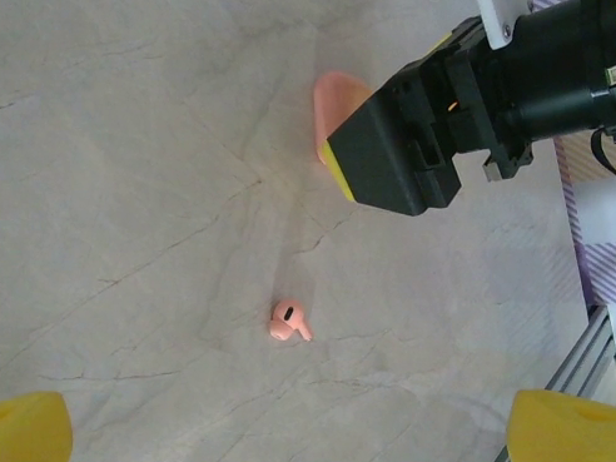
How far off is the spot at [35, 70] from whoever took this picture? 18.8 cm
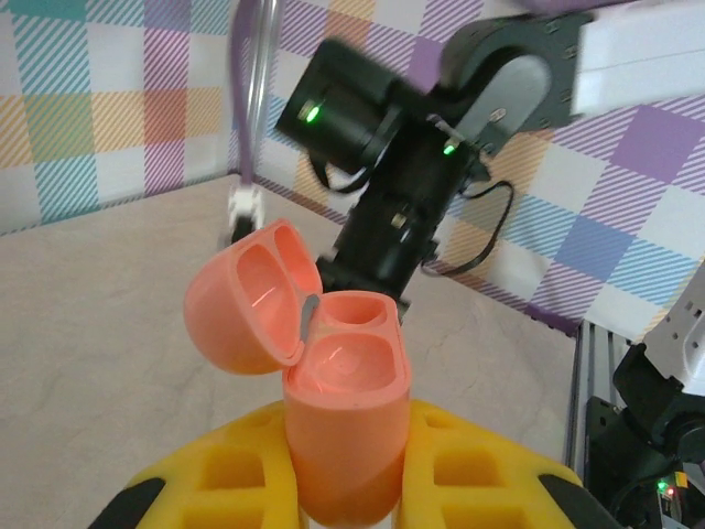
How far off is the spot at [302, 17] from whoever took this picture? 79.0 cm
